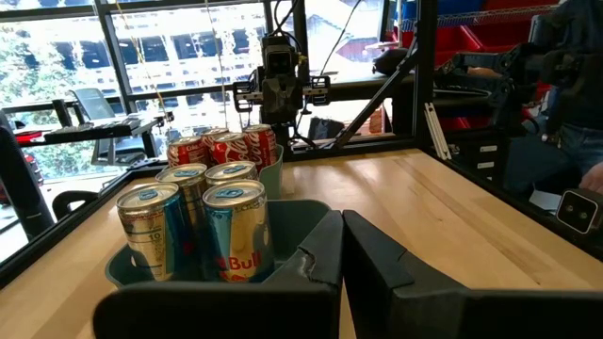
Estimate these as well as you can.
The spot at column 35, row 31 lies at roughly 319.4 centimeters from the camera.
The spot at column 409, row 207 lies at roughly 50.7 centimeters from the camera.
The spot at column 502, row 244 lies at roughly 39.1 centimeters from the camera.
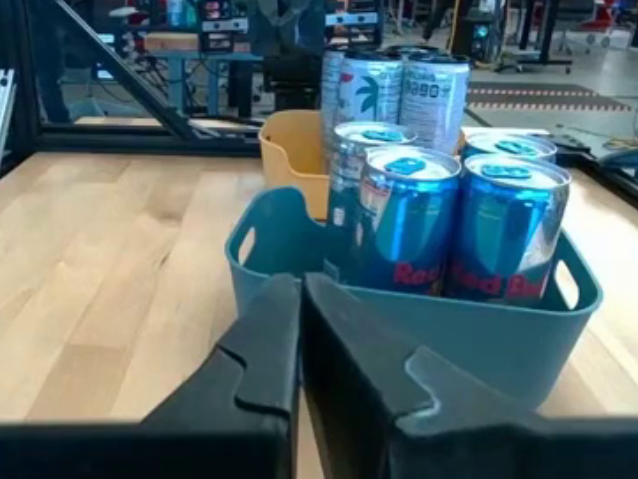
The spot at column 108, row 467 lies at roughly 3.5 centimeters from the camera.
The spot at column 414, row 444 lies at roughly 6.0 centimeters from the camera.
The spot at column 506, row 82 lies at roughly 533.2 centimeters from the camera.
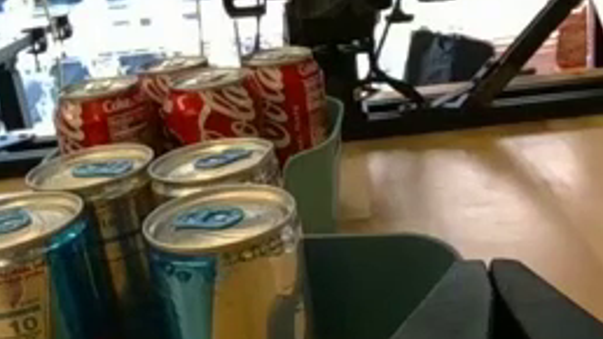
The spot at column 515, row 209 lies at roughly 58.4 centimeters from the camera.
The spot at column 297, row 75 lies at roughly 55.6 centimeters from the camera.
The spot at column 557, row 328 lies at roughly 7.8 centimeters from the camera.
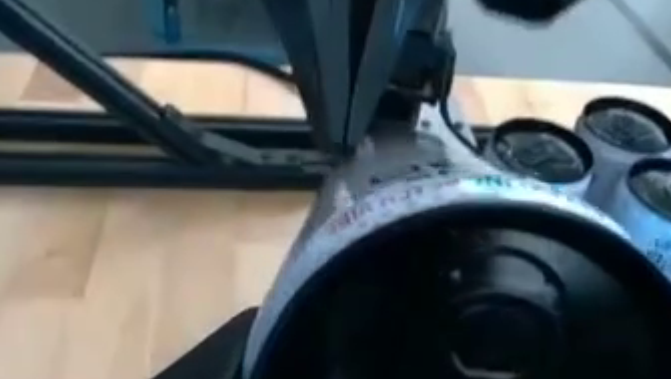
The spot at column 529, row 353 lies at roughly 7.6 centimeters from the camera.
The spot at column 497, row 323 lies at roughly 7.6 centimeters from the camera.
The spot at column 79, row 203 lies at roughly 52.1 centimeters from the camera.
